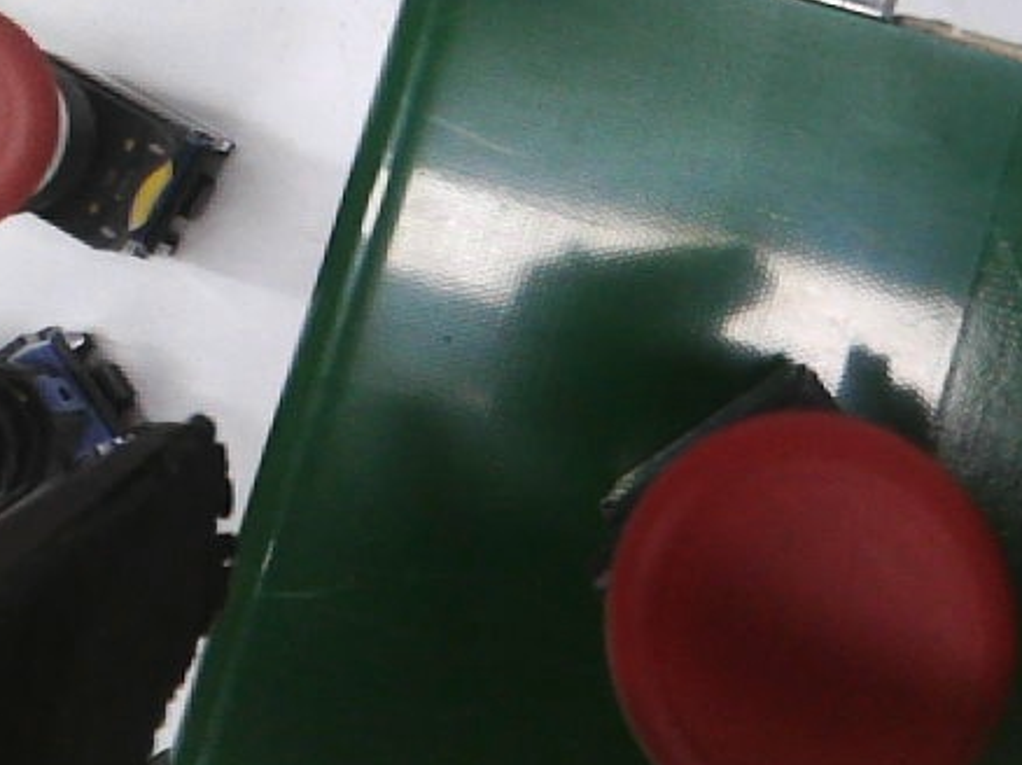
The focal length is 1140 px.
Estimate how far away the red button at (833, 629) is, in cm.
11.2
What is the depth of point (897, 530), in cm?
11.3
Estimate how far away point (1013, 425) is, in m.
0.183
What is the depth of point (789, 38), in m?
0.186
